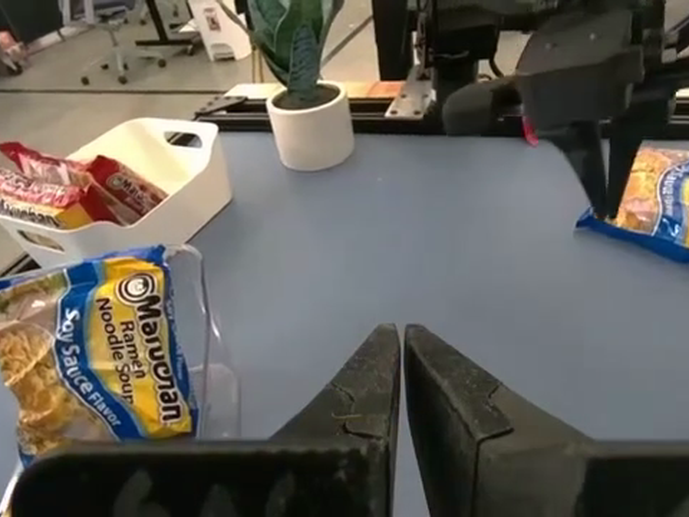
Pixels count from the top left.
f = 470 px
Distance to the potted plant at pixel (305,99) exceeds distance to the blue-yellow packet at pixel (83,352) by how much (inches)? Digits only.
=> 10.1
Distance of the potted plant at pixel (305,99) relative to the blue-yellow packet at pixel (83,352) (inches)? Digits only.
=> 14.4
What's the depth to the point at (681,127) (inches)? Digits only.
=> 19.2
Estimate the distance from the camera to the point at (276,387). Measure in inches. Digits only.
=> 12.9
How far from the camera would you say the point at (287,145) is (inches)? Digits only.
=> 21.6
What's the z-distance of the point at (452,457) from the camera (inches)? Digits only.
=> 2.6
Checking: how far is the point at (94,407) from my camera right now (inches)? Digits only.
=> 11.2
